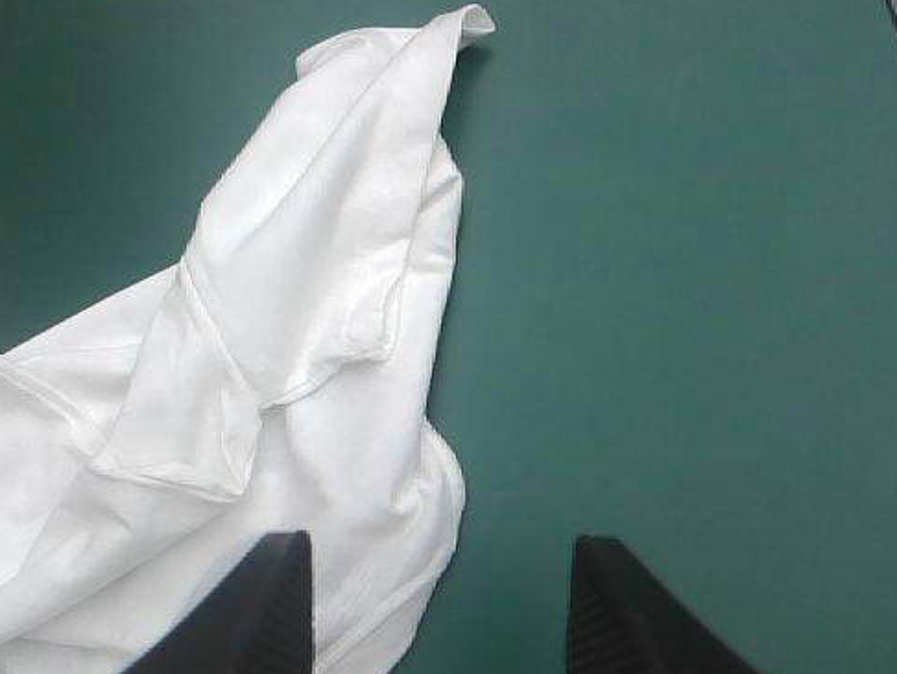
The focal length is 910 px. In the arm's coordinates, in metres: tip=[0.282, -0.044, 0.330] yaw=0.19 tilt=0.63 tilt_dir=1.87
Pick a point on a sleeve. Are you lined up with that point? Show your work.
Sleeve: at (331, 239)
Spot straight below the gripper: (479, 605)
Gap right in the picture ≈ -0.061 m
Gap up in the picture ≈ 0.147 m
Picture right, in the arm's axes = (cos(yaw), sin(yaw)) = (cos(0.19), sin(0.19)) = (0.982, 0.189)
Picture up, in the arm's axes = (-sin(yaw), cos(yaw)) = (-0.189, 0.982)
Move = gap right * picture right + gap up * picture up = -0.061 * (0.982, 0.189) + 0.147 * (-0.189, 0.982) = (-0.088, 0.133) m
Goal = tip + move = (0.282, -0.044) + (-0.088, 0.133) = (0.194, 0.089) m
Distance to move = sqrt((-0.088)^2 + 0.133^2) = 0.159 m
Lined up (within 0.02 m)? 0.159 >= 0.02, so no
